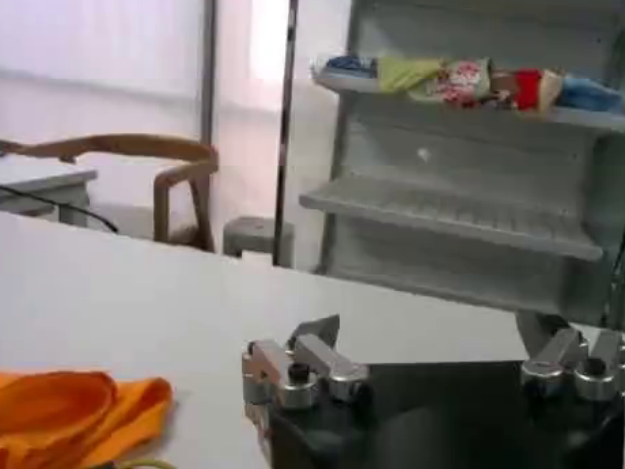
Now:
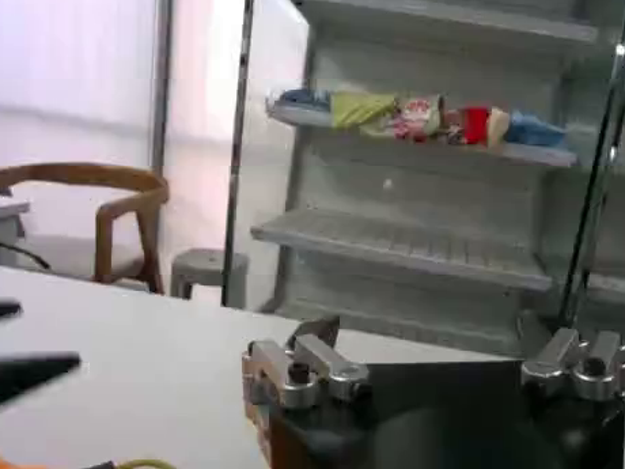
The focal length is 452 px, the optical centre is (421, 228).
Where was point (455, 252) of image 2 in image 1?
[501, 220]
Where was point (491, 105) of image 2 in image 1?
[542, 67]
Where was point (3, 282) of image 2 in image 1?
[84, 243]
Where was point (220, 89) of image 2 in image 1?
[265, 58]
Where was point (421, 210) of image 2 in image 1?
[466, 178]
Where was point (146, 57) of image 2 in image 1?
[192, 28]
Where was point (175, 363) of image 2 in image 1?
[247, 322]
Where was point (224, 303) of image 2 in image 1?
[277, 264]
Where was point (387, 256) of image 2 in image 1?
[434, 224]
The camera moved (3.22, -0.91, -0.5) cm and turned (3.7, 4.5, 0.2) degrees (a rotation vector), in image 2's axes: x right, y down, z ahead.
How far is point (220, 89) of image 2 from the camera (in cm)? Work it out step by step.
Match in image 1: (265, 58)
Lens distortion: small
With the camera's turn undone = (265, 58) rotated by (-3.7, -4.5, -0.2) degrees = (228, 87)
Shift in x = 228 − 220 = 8 px, too small to triangulate
Depth ≈ 188.6 cm
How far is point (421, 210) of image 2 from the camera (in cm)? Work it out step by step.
Match in image 1: (466, 178)
Lens distortion: small
With the camera's turn undone = (466, 178) rotated by (-3.7, -4.5, -0.2) degrees = (430, 207)
Shift in x = 430 − 421 = 9 px, too small to triangulate
Depth ≈ 165.3 cm
